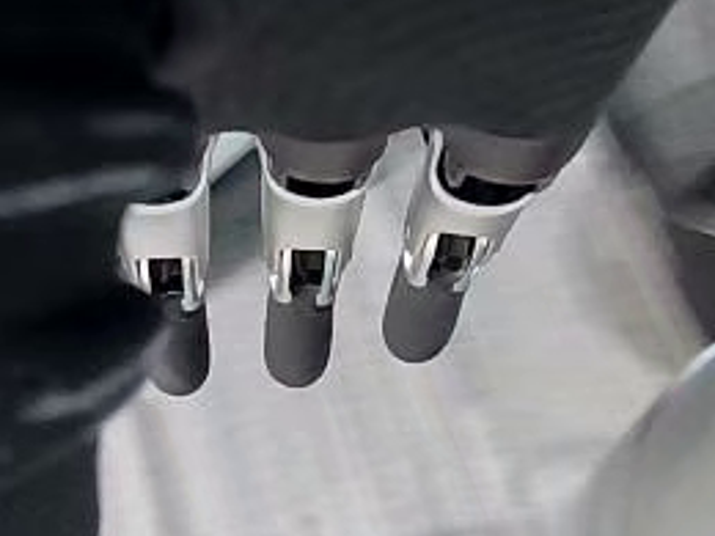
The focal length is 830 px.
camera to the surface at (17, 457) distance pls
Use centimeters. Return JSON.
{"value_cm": 5.0}
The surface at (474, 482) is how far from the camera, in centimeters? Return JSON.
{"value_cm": 59.7}
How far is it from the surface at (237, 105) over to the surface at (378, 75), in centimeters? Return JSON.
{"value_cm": 1.3}
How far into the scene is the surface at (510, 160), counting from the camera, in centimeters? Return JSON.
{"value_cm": 11.6}
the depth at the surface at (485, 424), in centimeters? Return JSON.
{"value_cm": 60.9}
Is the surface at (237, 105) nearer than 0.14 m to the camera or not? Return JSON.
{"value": true}
